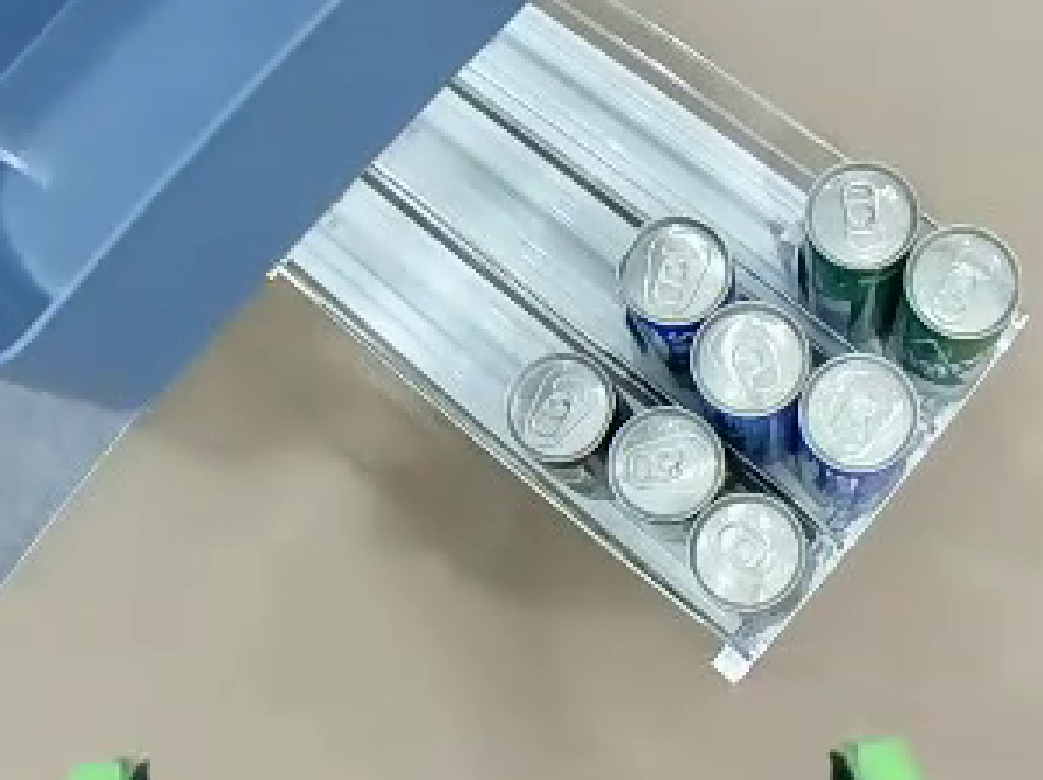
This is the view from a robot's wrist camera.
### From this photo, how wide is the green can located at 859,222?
0.045 meters

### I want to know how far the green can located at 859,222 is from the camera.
0.536 meters

